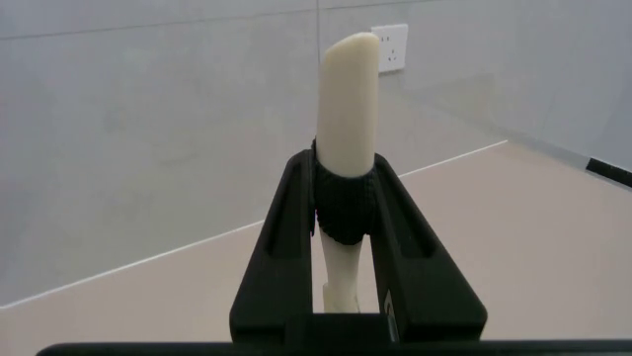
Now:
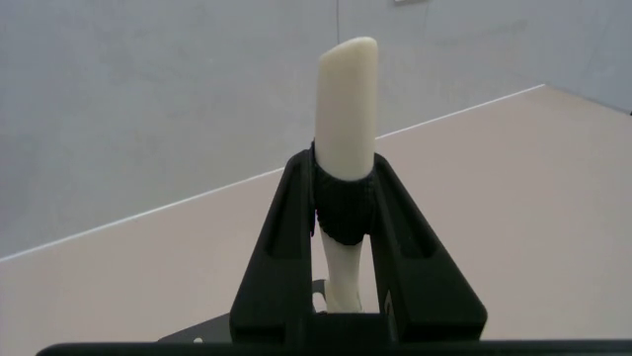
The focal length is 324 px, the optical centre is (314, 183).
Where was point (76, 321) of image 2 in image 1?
out of view
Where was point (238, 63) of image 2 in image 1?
[232, 126]
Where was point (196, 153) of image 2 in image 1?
[189, 205]
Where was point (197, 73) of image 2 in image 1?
[194, 134]
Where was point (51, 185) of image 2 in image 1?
[49, 237]
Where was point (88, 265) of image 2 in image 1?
[78, 316]
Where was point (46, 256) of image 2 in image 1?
[36, 307]
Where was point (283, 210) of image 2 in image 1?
on the gripper
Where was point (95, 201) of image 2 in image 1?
[89, 251]
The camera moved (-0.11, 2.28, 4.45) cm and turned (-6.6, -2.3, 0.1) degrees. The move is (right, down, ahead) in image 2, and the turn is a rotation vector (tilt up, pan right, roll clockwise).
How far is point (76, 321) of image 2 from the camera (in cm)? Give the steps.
Match in image 1: out of view, so can't triangulate
Depth ~ 42.5 cm
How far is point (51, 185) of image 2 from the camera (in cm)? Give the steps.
Match in image 1: (49, 237)
Lens distortion: small
With the camera's turn undone = (49, 237) rotated by (6.6, 2.3, -0.1) degrees = (73, 199)
Parallax in x = 73 - 51 = 22 px
Pixels from centre = 73 - 314 = -241 px
Depth = (focal length * move right - pixels from centre * move ahead) / parallax = (324 * (-0.11) - (-241) * 4.45) / 22 = (-35.64 - (-1072.45)) / 22 = 1036.81 / 22 = 47.1 cm
